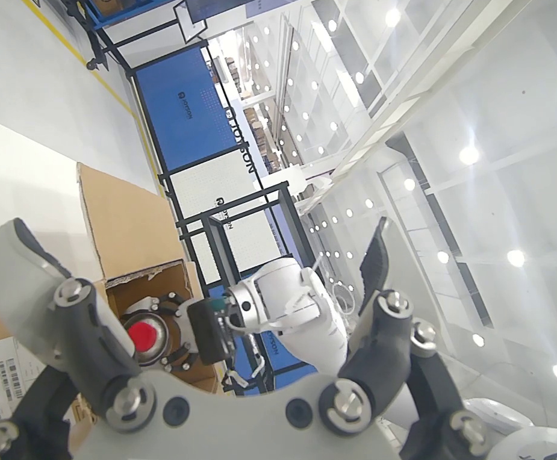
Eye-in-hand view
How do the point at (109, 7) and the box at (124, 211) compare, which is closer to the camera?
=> The box at (124, 211) is closer to the camera.
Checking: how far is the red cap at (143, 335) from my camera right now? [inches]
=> The camera is 13.8 in from the red cap at (143, 335).
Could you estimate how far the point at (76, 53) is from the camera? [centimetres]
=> I'd estimate 210.9 cm.
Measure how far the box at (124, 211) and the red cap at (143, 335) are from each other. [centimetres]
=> 15.8 cm
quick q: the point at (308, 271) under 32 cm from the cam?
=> no
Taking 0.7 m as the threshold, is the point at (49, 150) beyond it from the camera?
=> no
